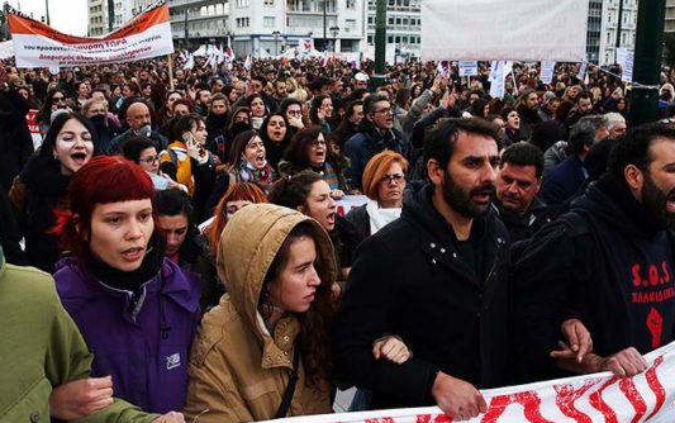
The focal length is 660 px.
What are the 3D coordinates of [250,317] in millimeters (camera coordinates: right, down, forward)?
(-306, 369, 2347)

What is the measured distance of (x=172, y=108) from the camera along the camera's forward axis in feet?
29.5

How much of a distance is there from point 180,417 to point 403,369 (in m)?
0.81

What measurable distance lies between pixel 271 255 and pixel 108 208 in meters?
0.60

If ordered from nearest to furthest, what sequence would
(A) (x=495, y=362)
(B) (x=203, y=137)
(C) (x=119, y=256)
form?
(C) (x=119, y=256)
(A) (x=495, y=362)
(B) (x=203, y=137)

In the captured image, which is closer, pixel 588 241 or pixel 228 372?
pixel 228 372

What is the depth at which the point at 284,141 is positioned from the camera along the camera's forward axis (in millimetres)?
6824

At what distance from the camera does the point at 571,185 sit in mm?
5541

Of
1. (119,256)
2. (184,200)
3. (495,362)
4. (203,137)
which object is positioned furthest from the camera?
(203,137)

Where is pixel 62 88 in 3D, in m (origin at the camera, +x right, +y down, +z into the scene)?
(-5.57, -2.51, 13.42)

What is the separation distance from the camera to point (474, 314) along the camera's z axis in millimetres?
2569

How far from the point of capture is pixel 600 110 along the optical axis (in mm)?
12398

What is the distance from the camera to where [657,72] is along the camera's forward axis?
4.70 m

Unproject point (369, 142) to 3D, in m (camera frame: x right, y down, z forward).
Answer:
(0.34, -0.75, 7.17)

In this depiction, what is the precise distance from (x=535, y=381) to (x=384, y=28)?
31.3 feet

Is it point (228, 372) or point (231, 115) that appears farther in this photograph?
point (231, 115)

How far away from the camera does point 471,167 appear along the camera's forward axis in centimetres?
264

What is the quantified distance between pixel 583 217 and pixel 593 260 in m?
0.20

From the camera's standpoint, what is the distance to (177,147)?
6142 millimetres

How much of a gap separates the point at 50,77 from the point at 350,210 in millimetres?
17972

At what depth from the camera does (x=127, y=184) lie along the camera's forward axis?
2.40m

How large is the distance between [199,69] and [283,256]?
92.1 ft

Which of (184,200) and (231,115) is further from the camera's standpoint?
(231,115)
